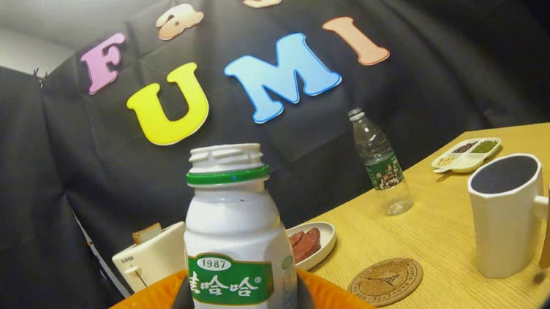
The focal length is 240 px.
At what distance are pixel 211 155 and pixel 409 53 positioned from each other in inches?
39.77

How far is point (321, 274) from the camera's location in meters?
0.33

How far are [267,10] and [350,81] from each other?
1.644ft

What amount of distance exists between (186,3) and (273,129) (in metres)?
0.86

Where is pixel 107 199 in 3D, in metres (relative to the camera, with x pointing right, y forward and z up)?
(-0.657, 0.762, -0.188)

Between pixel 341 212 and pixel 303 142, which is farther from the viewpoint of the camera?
pixel 303 142

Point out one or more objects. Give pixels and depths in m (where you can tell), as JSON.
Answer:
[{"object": "small white juice bottle", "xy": [240, 255], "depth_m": 0.088}, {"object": "white toaster", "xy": [153, 255], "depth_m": 0.357}, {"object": "orange plate", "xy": [145, 307], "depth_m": 0.074}, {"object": "wooden table", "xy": [452, 299]}, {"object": "round brown coaster", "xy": [385, 281], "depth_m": 0.228}, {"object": "white cup", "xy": [507, 218]}]

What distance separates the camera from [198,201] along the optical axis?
0.320 ft

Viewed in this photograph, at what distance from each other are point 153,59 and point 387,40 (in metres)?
0.97

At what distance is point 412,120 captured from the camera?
2.544 feet

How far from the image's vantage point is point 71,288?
1.643 ft

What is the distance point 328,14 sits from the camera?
83.5 cm

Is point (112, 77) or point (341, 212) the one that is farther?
point (112, 77)

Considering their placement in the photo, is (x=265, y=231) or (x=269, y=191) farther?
(x=269, y=191)

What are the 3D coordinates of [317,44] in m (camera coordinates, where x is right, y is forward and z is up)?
(0.174, 0.825, 0.484)

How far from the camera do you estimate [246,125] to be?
0.81m

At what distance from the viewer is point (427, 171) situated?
57.9cm

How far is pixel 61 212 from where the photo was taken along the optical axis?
656mm
